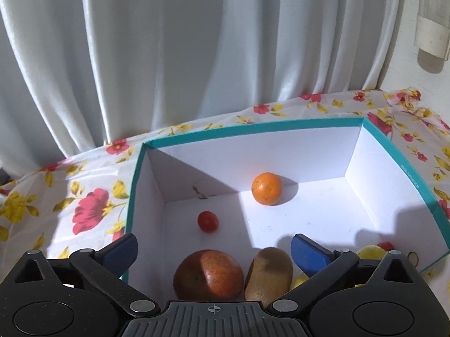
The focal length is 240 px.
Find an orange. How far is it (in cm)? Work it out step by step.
Location: (266, 189)
Endpoints: (264, 205), (269, 172)
Apparent size = √((269 - 264)² + (205 - 172)²) = 33 px
Real size ≈ 4.3 cm
Distance = focal length × real size / apparent size = 240 × 4.3 / 33 = 31.3 cm
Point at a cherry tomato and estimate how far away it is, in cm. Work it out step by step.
Location: (208, 222)
Endpoints: (208, 211), (208, 233)
Apparent size = 233 - 211 = 22 px
Real size ≈ 2.8 cm
Distance = focal length × real size / apparent size = 240 × 2.8 / 22 = 30.5 cm
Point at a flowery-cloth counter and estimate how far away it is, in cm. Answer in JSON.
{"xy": [51, 197], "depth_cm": 37.2}
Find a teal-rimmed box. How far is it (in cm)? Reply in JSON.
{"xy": [290, 125], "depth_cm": 27.6}
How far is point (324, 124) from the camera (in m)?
0.275
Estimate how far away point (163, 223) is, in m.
0.315
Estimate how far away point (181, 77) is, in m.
0.408
